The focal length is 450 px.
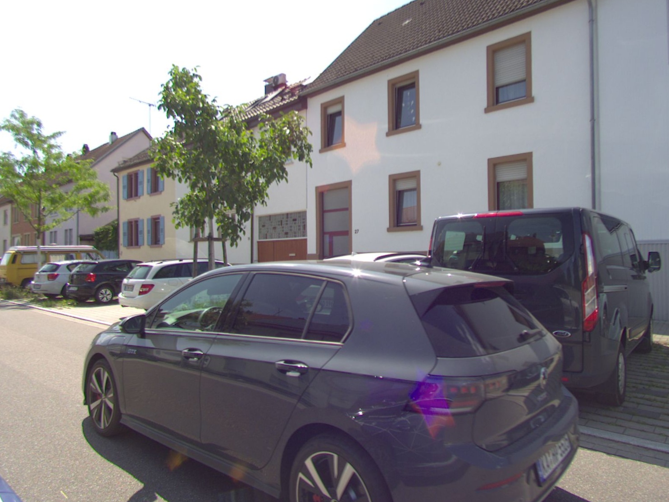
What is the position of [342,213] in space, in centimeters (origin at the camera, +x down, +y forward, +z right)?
(-132, 1621, 28)

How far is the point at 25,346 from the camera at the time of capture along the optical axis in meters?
8.09

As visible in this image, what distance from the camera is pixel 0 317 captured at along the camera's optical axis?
1259 cm

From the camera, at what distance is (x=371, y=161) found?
15025 mm

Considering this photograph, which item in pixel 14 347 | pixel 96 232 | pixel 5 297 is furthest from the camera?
pixel 96 232

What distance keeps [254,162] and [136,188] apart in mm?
22202

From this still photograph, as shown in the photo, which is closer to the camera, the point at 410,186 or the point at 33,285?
the point at 410,186

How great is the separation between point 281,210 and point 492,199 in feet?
29.0

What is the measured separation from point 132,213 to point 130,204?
71 cm

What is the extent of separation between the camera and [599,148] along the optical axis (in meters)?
10.4

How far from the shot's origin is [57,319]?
40.2 feet

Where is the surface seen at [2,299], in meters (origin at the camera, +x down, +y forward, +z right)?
(1.84, 17.68, -12.95)

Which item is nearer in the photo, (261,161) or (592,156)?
(261,161)

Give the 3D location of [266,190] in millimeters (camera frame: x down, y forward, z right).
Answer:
(-1334, 10249, -1559)

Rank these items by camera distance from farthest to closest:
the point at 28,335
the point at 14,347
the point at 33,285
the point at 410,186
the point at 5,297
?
the point at 5,297, the point at 33,285, the point at 410,186, the point at 28,335, the point at 14,347

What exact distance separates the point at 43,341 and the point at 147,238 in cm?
1889

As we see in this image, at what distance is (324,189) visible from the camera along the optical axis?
54.2 ft

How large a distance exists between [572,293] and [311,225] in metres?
15.4

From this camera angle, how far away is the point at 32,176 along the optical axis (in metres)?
17.8

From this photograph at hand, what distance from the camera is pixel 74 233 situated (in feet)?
113

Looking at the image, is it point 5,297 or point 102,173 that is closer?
point 5,297

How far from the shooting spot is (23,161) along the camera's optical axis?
18.3 metres

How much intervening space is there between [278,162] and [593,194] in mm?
7379
